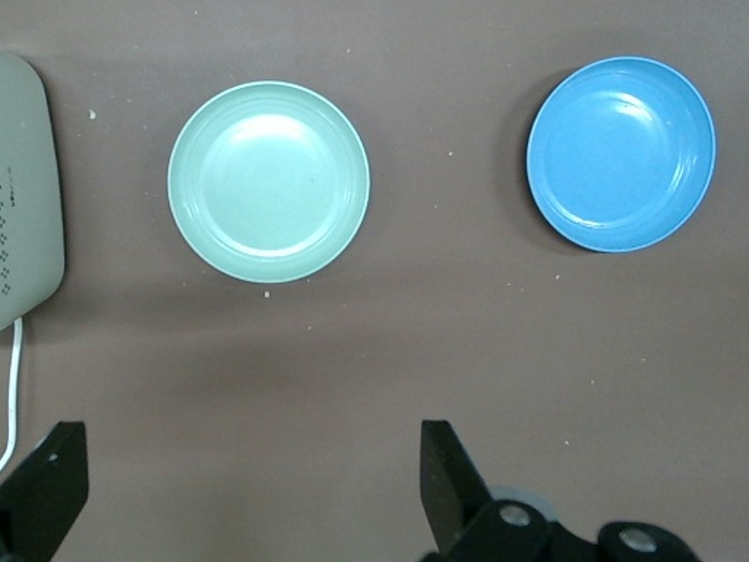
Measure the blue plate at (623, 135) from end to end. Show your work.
True size ≈ 19.8 cm
Edges: (620, 57), (620, 250)
Size in the image = 250 − 57 = 193 px
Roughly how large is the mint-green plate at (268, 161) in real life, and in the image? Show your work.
True size ≈ 19.8 cm
Edges: (168, 182), (369, 182)
Size in the image = 369 − 168 = 201 px
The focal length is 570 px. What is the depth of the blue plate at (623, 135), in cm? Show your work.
Distance = focal length × true size ÷ size in the image = 570 × 19.8 ÷ 193 = 58.5 cm
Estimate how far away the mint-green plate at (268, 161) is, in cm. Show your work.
Distance = focal length × true size ÷ size in the image = 570 × 19.8 ÷ 201 = 56.1 cm
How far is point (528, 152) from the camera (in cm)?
56.9
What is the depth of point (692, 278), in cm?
61.6
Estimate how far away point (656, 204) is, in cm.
59.1
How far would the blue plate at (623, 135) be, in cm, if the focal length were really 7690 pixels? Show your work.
Distance = focal length × true size ÷ size in the image = 7690 × 19.8 ÷ 193 = 788.9 cm
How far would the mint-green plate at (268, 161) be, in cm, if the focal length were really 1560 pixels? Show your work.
Distance = focal length × true size ÷ size in the image = 1560 × 19.8 ÷ 201 = 153.7 cm
